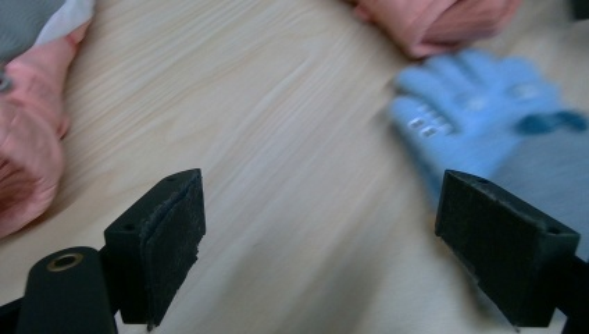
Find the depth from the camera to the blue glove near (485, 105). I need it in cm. Looks like 15.4 cm.
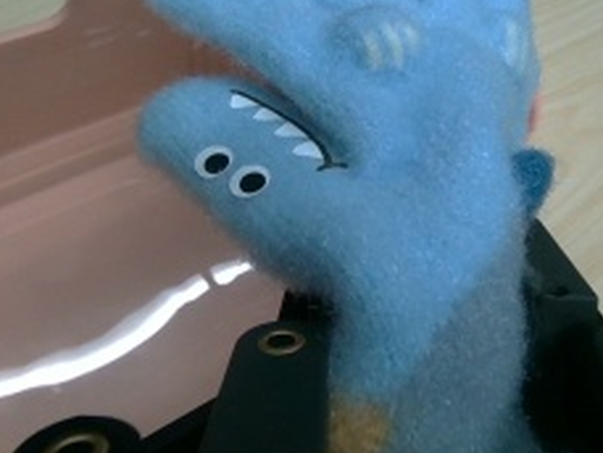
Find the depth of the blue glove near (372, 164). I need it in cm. Looks like 8.6 cm.
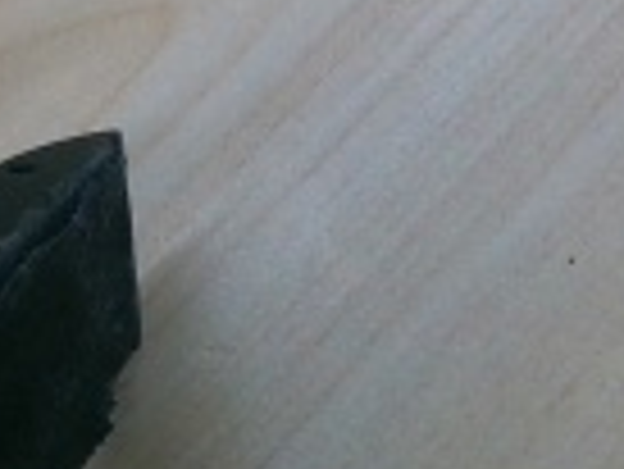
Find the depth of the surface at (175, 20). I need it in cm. Looks like 12.2 cm.
